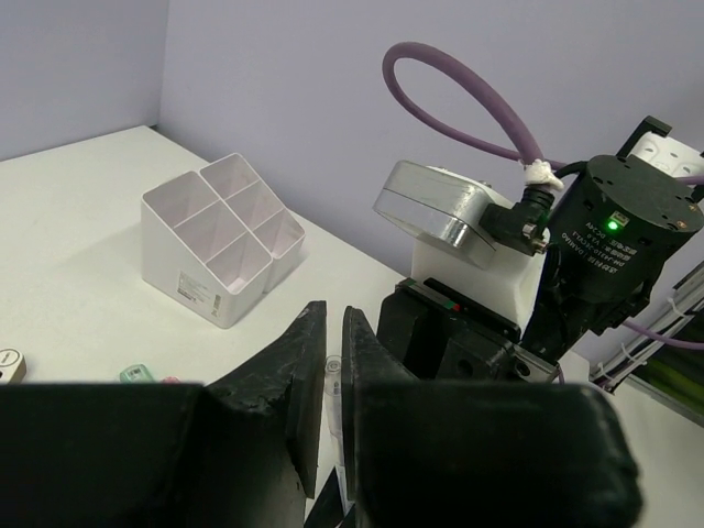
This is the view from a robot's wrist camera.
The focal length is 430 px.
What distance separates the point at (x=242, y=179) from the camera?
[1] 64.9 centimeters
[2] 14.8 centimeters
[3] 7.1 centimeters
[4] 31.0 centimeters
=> [1] 64.9 centimeters
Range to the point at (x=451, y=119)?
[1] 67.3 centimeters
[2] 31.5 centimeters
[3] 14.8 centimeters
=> [1] 67.3 centimeters
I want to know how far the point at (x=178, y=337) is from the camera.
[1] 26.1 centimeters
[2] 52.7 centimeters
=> [2] 52.7 centimeters
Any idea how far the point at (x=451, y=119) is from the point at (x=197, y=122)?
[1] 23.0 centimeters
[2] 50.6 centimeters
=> [2] 50.6 centimeters
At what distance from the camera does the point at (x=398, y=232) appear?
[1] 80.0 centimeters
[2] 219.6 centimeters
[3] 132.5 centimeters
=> [1] 80.0 centimeters
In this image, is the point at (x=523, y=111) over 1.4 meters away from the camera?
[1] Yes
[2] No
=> [2] No
